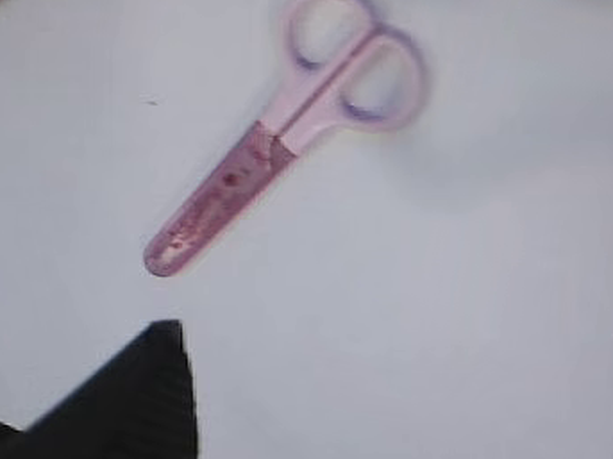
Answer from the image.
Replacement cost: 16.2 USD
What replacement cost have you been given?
16.2 USD

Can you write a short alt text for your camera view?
Pink scissors with covered blades lying on a plain pale surface.

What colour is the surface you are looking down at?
White or pale grey

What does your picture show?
A pair of pink scissors with a darker pink cover over the blades lies on a pale surface, with a black gripper part at the lower left.

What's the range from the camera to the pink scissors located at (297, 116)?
29 cm.

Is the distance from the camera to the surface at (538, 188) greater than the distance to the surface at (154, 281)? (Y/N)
N.

